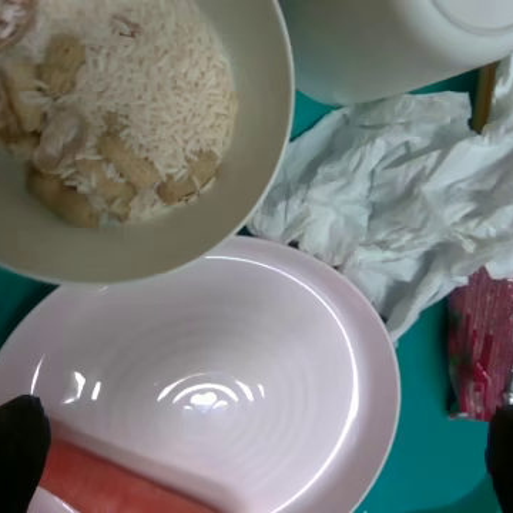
fingertip plane to the teal tray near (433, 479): 12.1 cm
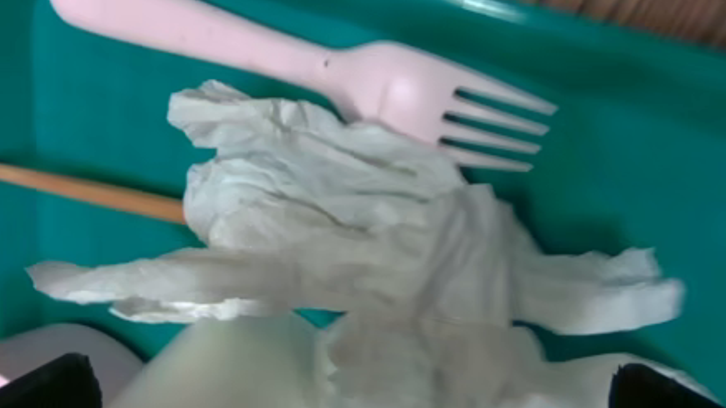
fingertip plane to the teal tray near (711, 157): 3.9 cm
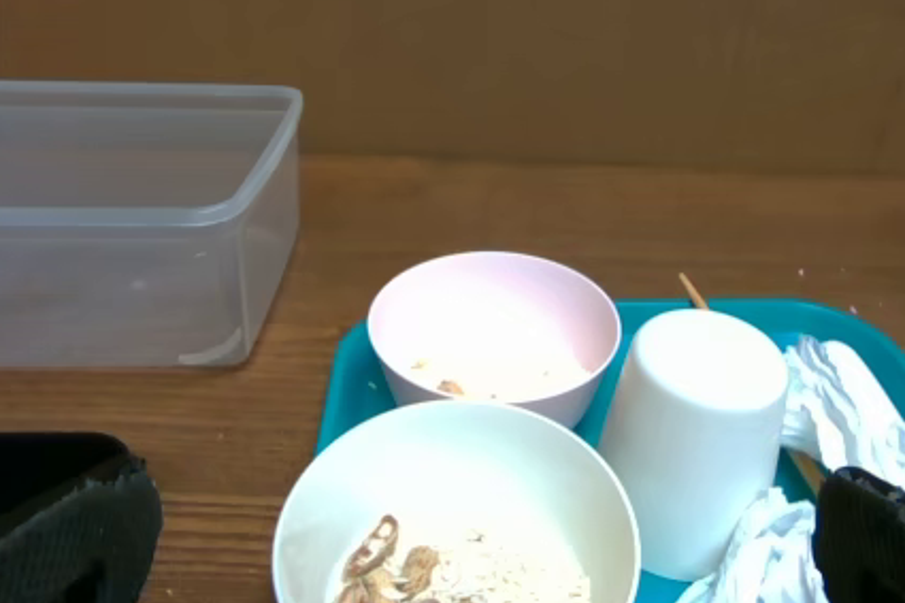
fingertip plane to the teal tray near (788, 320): 27.0 cm
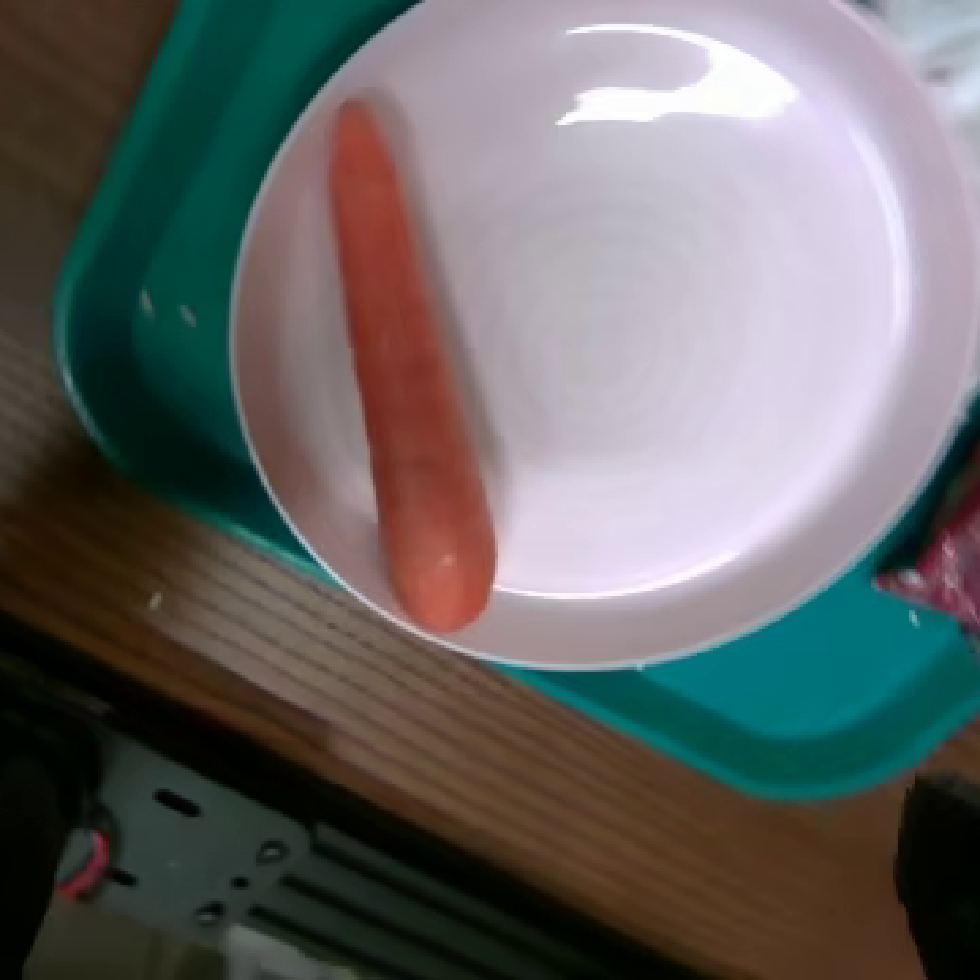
fingertip plane to the plate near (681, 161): 15.6 cm
